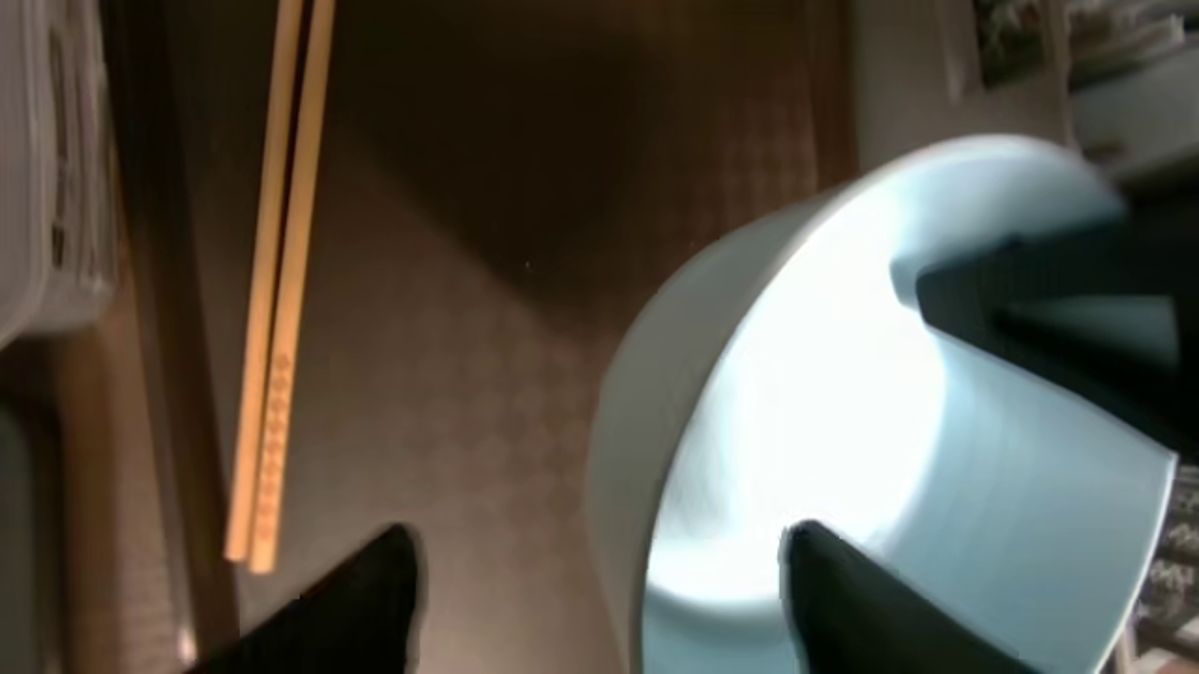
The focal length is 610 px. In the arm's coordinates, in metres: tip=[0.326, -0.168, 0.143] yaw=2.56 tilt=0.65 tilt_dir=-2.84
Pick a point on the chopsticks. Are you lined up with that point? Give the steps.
Chopsticks: at (281, 281)
Where the gripper would land if lowered straight down: (427, 437)
Gap right in the picture ≈ -0.051 m
Gap up in the picture ≈ 0.055 m
Picture right, in the arm's axes = (cos(yaw), sin(yaw)) = (cos(2.56), sin(2.56)) = (-0.836, 0.549)
Picture up, in the arm's axes = (-sin(yaw), cos(yaw)) = (-0.549, -0.836)
Move = gap right · picture right + gap up · picture up = -0.051 · (-0.836, 0.549) + 0.055 · (-0.549, -0.836) = (0.012, -0.074) m
New position = tip + move = (0.326, -0.168) + (0.012, -0.074) = (0.338, -0.242) m
Length of the move = √(0.012² + (-0.074)²) = 0.075 m
Lined up (within 0.02 m)? 0.075 ≥ 0.02, so no
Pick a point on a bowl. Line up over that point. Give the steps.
Bowl: at (881, 412)
Where the gripper would land if lowered straight down: (427, 437)
Gap right in the picture ≈ 0.089 m
Gap up in the picture ≈ 0.016 m
Picture right, in the arm's axes = (cos(yaw), sin(yaw)) = (cos(2.56), sin(2.56)) = (-0.836, 0.549)
Picture up, in the arm's axes = (-sin(yaw), cos(yaw)) = (-0.549, -0.836)
Move = gap right · picture right + gap up · picture up = 0.089 · (-0.836, 0.549) + 0.016 · (-0.549, -0.836) = (-0.083, 0.035) m
New position = tip + move = (0.326, -0.168) + (-0.083, 0.035) = (0.243, -0.133) m
Length of the move = √((-0.083)² + 0.035²) = 0.090 m
Lined up before moving (within 0.02 m)? 0.090 ≥ 0.02, so no
